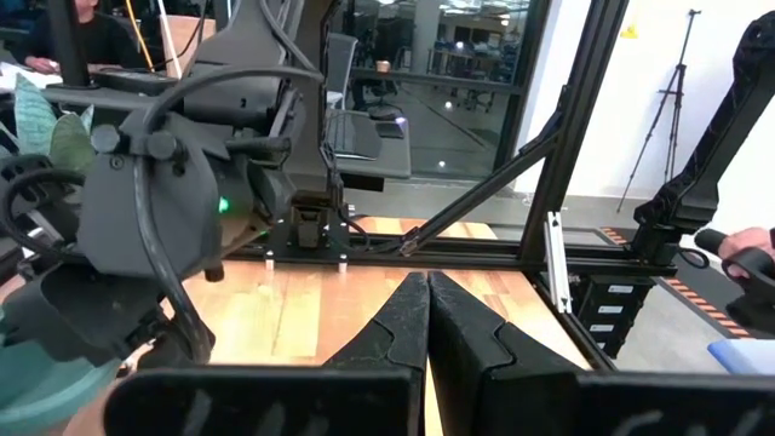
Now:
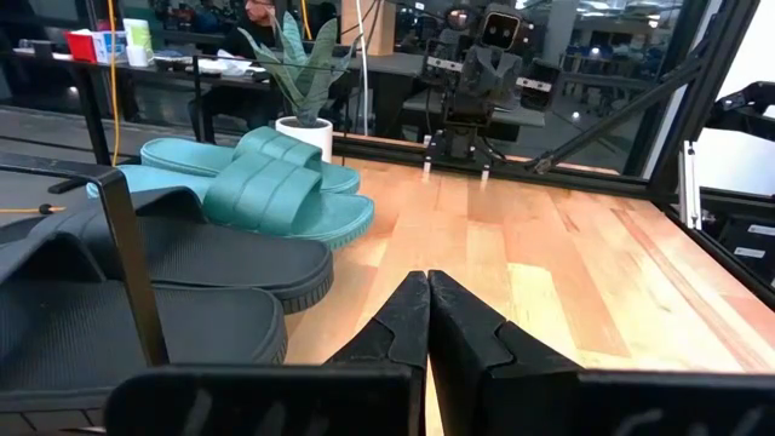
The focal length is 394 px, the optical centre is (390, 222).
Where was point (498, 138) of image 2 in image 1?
[362, 188]
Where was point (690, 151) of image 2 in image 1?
[555, 223]
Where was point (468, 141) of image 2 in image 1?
[318, 227]
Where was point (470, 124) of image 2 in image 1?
[318, 207]
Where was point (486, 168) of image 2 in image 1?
[343, 260]
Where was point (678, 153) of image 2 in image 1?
[543, 223]
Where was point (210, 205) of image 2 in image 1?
out of view
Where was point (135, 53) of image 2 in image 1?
out of view
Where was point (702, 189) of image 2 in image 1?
[568, 251]
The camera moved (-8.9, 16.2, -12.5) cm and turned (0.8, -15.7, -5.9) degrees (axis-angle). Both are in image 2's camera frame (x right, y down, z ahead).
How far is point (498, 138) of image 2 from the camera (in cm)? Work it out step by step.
Match in image 1: (362, 188)
Lens distortion: small
Corrected for the turn = (362, 188) rotated by (-0.8, 15.7, 5.9) degrees = (474, 196)
Shift in y = 196 − 138 = 58 px
Pixels from centre = 196 − 222 = -26 px
Depth = (focal length × move down − pixels from centre × move ahead) / shift = (394 × 16.2 − (-26) × (-12.5)) / 58 = (6382.8 − 325) / 58 = 6057.8 / 58 = 104.4 cm
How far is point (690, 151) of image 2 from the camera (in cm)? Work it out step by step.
Match in image 1: (555, 223)
Lens distortion: small
Corrected for the turn = (555, 223) rotated by (-0.8, 15.7, 5.9) degrees = (701, 255)
Shift in y = 255 − 151 = 104 px
Pixels from centre = 255 − 222 = 33 px
Depth = (focal length × move down − pixels from centre × move ahead) / shift = (394 × 16.2 − 33 × (-12.5)) / 104 = (6382.8 − (-412.5)) / 104 = 6795.3 / 104 = 65.3 cm
